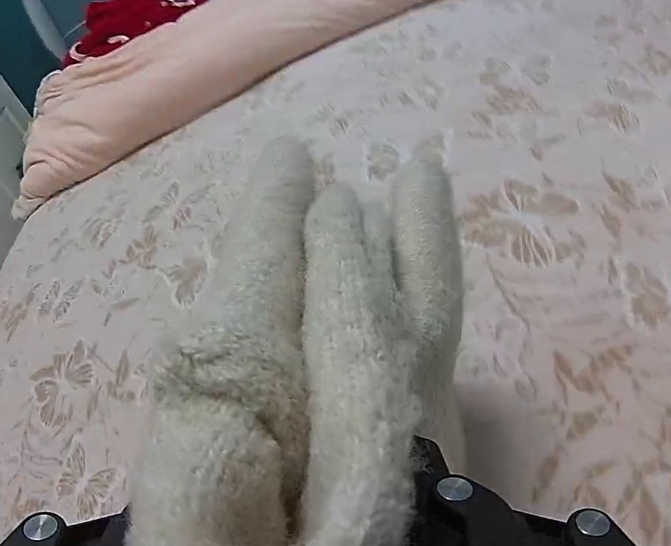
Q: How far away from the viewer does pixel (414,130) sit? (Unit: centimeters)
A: approximately 63.2 centimeters
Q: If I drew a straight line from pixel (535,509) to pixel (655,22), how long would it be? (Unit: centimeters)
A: approximately 88.9 centimeters
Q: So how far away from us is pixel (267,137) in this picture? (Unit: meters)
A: approximately 0.785 meters
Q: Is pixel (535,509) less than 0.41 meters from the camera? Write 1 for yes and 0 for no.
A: 1
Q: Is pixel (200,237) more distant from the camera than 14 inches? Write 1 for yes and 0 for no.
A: 1
